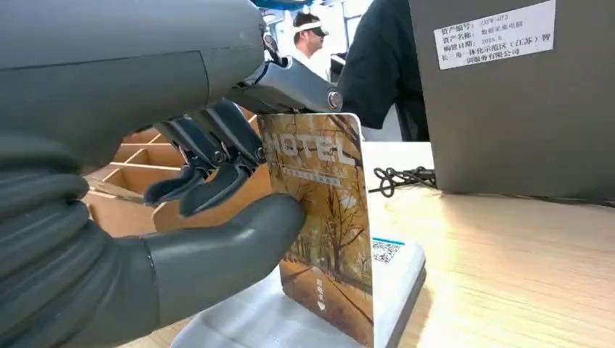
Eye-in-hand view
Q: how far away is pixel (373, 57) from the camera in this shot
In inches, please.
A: ~27 inches
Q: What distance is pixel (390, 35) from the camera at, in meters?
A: ~0.66 meters
